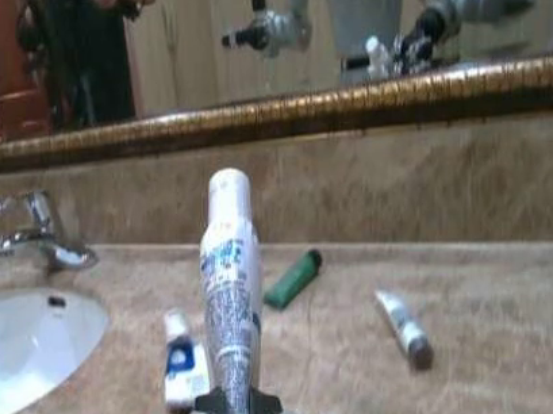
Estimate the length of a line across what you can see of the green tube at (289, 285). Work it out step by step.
Actual span: about 9.9 cm
Opposite edges: (270, 305), (320, 255)
Apparent span = sqrt((320 - 270)^2 + (305 - 255)^2) = 71 px
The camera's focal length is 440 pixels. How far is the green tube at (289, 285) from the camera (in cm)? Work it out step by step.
Depth = focal length * actual span / apparent span = 440 * 9.9 / 71 = 61.4 cm
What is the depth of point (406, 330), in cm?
45.5
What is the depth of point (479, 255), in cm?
56.8
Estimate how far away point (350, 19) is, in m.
1.268
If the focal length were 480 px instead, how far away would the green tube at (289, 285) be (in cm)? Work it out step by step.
Depth = focal length * actual span / apparent span = 480 * 9.9 / 71 = 66.9 cm
